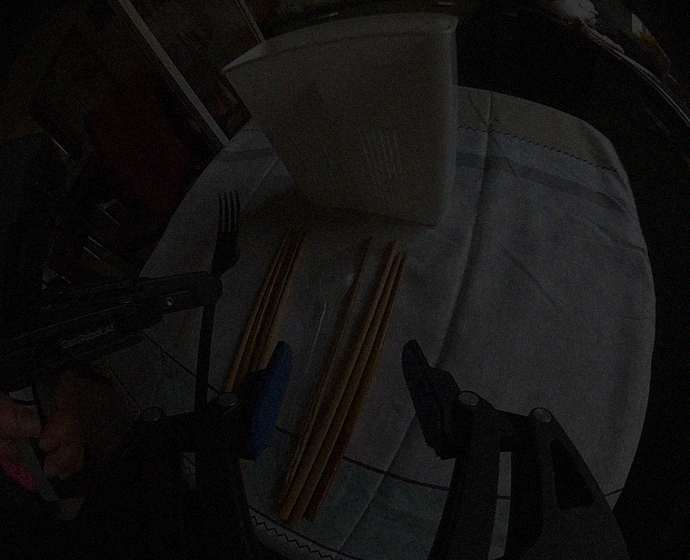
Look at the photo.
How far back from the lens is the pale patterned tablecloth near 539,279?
approximately 16.8 centimetres

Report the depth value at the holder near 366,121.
approximately 13.6 centimetres

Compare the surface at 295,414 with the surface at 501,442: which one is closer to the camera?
the surface at 501,442

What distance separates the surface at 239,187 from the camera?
approximately 31.4 centimetres

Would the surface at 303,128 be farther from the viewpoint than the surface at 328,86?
yes

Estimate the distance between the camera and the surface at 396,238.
approximately 21.9 centimetres

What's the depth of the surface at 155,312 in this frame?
approximately 10.5 centimetres

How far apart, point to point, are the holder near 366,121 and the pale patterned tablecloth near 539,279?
approximately 17.3 centimetres

